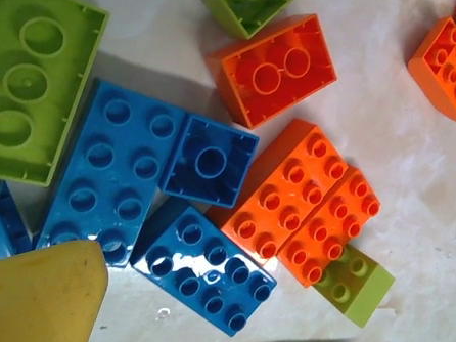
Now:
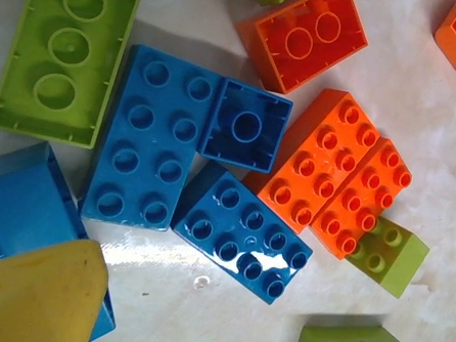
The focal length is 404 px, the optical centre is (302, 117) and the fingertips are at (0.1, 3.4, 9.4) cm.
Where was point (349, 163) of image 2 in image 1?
[315, 195]
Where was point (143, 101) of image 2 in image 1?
[103, 140]
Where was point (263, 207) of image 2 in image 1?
[226, 241]
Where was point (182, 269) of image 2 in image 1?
[142, 302]
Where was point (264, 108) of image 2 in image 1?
[229, 142]
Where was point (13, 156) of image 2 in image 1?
out of view
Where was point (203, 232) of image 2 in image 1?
[164, 268]
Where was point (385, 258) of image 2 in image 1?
[350, 288]
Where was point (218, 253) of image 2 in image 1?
[178, 288]
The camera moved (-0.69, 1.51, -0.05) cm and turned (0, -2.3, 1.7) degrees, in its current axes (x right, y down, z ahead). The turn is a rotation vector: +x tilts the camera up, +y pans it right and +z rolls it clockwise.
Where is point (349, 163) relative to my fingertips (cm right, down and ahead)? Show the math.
In image 1: (315, 195)
Lens distortion: small
Without the rotation = (315, 195) rotated by (0, 2.3, -1.7) degrees = (334, 195)
Shift in y = 195 - 163 = 32 px
Pixels from centre = 195 - 117 = 78 px
Depth = (focal length × move down - pixels from centre × move ahead) / shift = (404 × 1.51 - 78 × (-0.05)) / 32 = (610.04 - (-3.9)) / 32 = 613.94 / 32 = 19.2 cm
Right of the camera = (x - centre x) × depth / focal length = (349 - 302) × 19.2 / 404 = 2.2 cm
Down from the camera = (y - centre y) × depth / focal length = (163 - 117) × 19.2 / 404 = 2.2 cm
Offset = (right, down, depth) - fingertips = (2.2, 2.2, 19.2) - (0.1, 3.4, 9.4) = (2.1, -1.2, 9.8) cm
Between the fingers? no
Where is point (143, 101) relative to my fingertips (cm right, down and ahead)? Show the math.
In image 1: (103, 140)
Lens distortion: small
Without the rotation = (103, 140) rotated by (0, 2.3, -1.7) degrees = (124, 145)
Shift in y = 145 - 101 = 44 px
Pixels from centre = 145 - 117 = 28 px
Depth = (focal length × move down - pixels from centre × move ahead) / shift = (404 × 1.51 - 28 × (-0.05)) / 44 = (610.04 - (-1.4)) / 44 = 611.44 / 44 = 13.9 cm
Right of the camera = (x - centre x) × depth / focal length = (143 - 302) × 13.9 / 404 = -5.5 cm
Down from the camera = (y - centre y) × depth / focal length = (101 - 117) × 13.9 / 404 = -0.6 cm
Offset = (right, down, depth) - fingertips = (-5.5, -0.6, 13.9) - (0.1, 3.4, 9.4) = (-5.6, -4.0, 4.5) cm
Between the fingers? no
